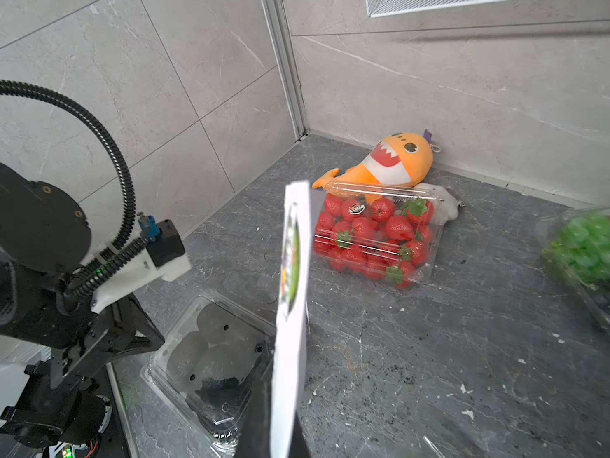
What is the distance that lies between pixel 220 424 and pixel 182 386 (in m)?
0.086

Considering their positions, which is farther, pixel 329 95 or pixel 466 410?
pixel 329 95

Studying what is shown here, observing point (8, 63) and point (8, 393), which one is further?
point (8, 63)

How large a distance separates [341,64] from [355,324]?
54.3 cm

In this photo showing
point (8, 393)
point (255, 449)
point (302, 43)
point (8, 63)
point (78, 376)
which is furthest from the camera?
point (302, 43)

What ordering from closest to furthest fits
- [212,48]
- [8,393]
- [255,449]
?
[255,449] → [8,393] → [212,48]

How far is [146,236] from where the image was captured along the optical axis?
0.225 m

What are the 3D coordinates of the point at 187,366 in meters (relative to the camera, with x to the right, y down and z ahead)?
(-0.166, 0.181, 0.369)

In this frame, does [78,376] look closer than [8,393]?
Yes

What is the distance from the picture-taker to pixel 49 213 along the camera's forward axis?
0.162 meters

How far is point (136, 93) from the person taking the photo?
0.543 m

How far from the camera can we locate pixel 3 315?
13.9 centimetres

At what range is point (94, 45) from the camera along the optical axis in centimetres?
47.1

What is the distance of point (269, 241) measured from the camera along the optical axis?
1.908ft

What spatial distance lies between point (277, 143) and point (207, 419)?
2.318 ft

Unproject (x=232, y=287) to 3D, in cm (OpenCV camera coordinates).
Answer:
(-14.4, 10.7, 52.4)

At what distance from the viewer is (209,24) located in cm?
59.7

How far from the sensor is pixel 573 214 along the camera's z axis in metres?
0.367

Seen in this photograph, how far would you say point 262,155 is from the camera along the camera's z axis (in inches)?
32.63

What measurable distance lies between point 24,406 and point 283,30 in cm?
83.7

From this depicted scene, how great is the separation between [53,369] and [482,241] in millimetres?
564

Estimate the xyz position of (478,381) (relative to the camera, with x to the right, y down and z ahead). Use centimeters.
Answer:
(20.5, 17.1, 35.1)

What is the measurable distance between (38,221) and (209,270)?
1.398 feet
